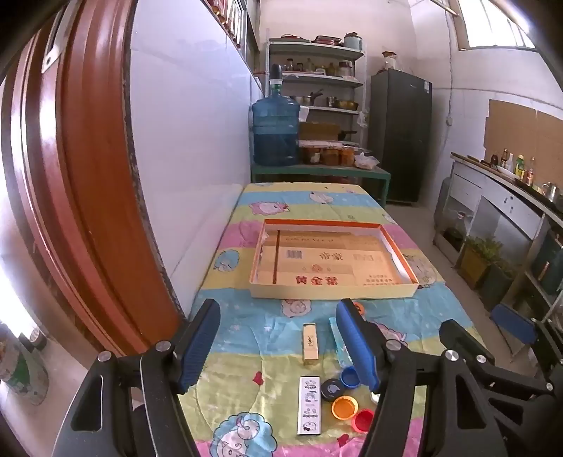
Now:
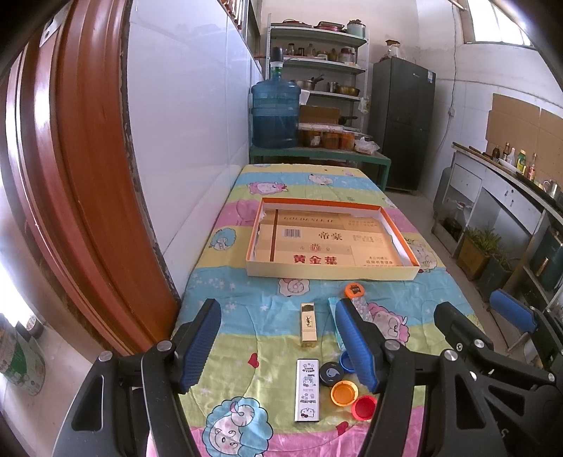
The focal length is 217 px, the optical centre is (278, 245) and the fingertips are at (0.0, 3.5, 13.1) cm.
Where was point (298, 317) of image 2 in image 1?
[300, 336]
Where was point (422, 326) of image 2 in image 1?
[420, 341]
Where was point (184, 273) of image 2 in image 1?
[190, 294]
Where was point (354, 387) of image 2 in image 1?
[354, 402]
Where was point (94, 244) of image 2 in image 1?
[103, 267]
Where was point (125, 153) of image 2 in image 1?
[131, 182]
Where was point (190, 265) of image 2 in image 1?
[196, 287]
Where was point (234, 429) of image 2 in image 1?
[240, 442]
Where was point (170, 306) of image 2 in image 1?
[176, 326]
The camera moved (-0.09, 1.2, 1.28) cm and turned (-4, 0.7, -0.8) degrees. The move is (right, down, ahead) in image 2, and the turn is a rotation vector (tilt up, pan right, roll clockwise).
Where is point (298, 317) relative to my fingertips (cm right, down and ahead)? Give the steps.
Match in image 1: (300, 336)
Lens distortion: small
Without the rotation = (300, 336) rotated by (4, -0.7, 0.8) degrees = (296, 319)
Disparity in x = 296 − 298 = -2 px, too small to triangulate
Depth by eye ≈ 28.3 cm
Right of the camera ≈ 2.7 cm
Down from the camera ≈ 9.8 cm
Offset = (right, down, depth) − fingertips = (2.7, 9.8, 28.3) − (0.0, 3.5, 13.1) = (2.7, 6.3, 15.2) cm
Between the fingers? no
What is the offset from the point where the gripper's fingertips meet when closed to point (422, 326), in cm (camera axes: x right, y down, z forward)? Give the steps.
Match in image 1: (420, 341)
Lens distortion: too large to triangulate
Depth by eye ≈ 25.9 cm
Right of the camera ≈ 21.8 cm
Down from the camera ≈ 12.2 cm
Offset = (right, down, depth) − fingertips = (21.8, 12.2, 25.9) − (0.0, 3.5, 13.1) = (21.8, 8.7, 12.8) cm
Between the fingers? no
